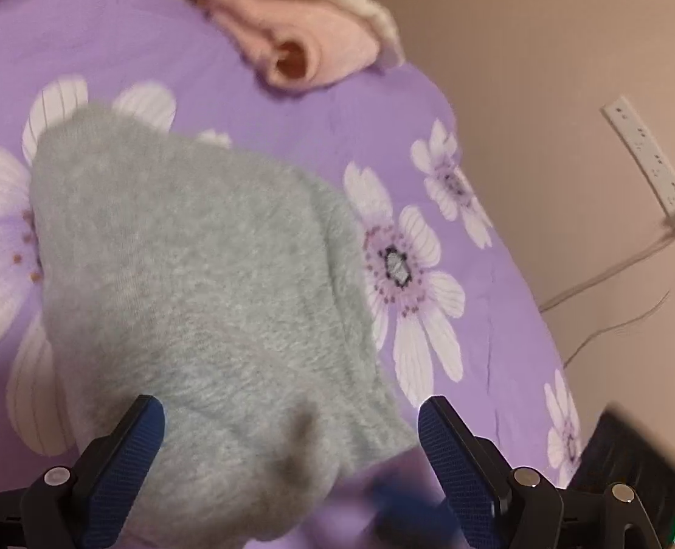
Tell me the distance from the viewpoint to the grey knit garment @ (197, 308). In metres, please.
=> roughly 0.152 m
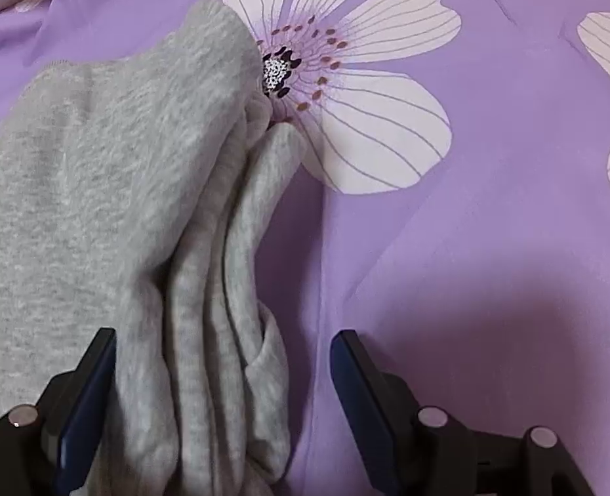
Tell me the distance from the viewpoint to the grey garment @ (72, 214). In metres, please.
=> roughly 0.134 m
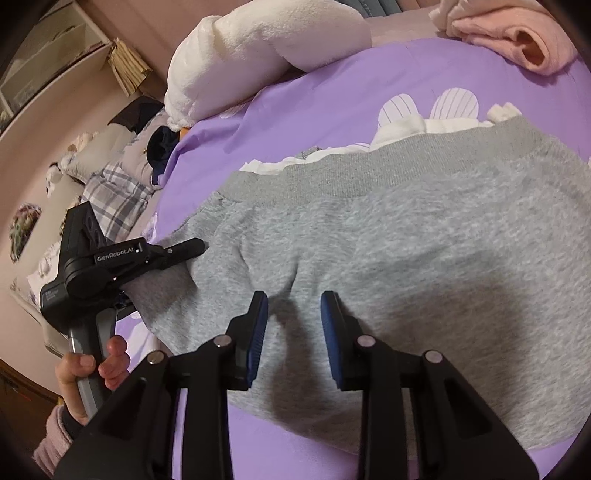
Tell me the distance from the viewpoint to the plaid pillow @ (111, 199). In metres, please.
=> roughly 0.640 m
